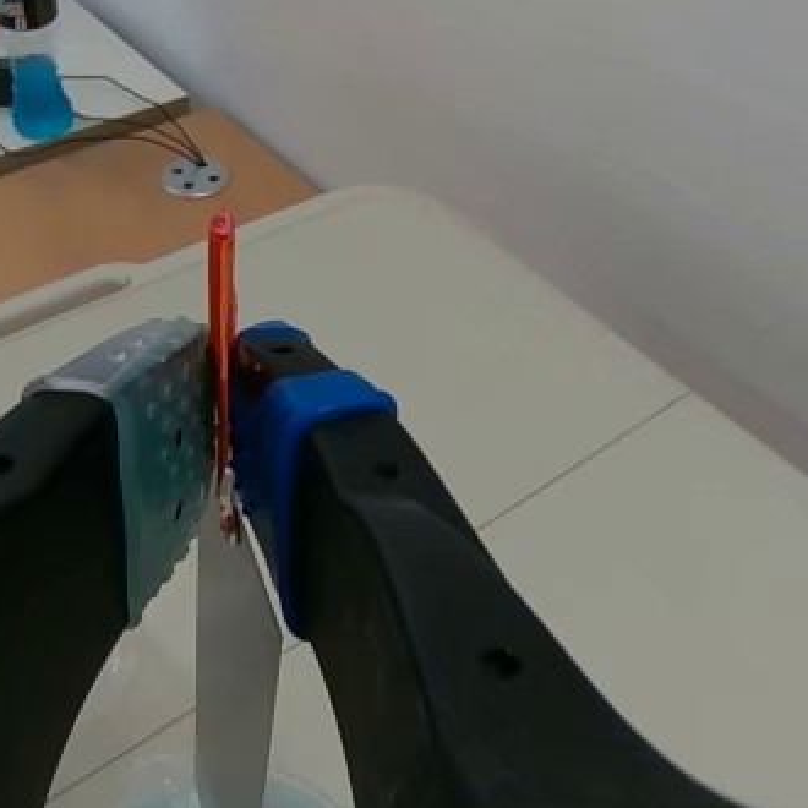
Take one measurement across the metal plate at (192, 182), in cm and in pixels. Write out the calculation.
Physical size ≈ 7.3 cm
Edges: (162, 183), (228, 174)
Size in pixels = √((228 - 162)² + (183 - 174)²) = 67 px
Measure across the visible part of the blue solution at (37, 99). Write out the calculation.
Physical size ≈ 9.3 cm
Edges: (23, 56), (50, 137)
Size in pixels = √((50 - 23)² + (137 - 56)²) = 85 px
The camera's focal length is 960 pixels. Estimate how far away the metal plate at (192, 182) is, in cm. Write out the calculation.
Distance = focal length · physical size / size in pixels = 960 · 7.3 / 67 = 104.6 cm
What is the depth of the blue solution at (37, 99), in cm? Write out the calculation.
Distance = focal length · physical size / size in pixels = 960 · 9.3 / 85 = 105.0 cm
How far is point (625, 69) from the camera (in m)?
0.679
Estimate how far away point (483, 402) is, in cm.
54.4
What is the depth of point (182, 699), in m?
0.412
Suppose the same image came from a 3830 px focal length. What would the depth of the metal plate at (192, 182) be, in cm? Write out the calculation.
Distance = focal length · physical size / size in pixels = 3830 · 7.3 / 67 = 417.3 cm
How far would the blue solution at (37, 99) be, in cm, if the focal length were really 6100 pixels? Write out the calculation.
Distance = focal length · physical size / size in pixels = 6100 · 9.3 / 85 = 667.4 cm
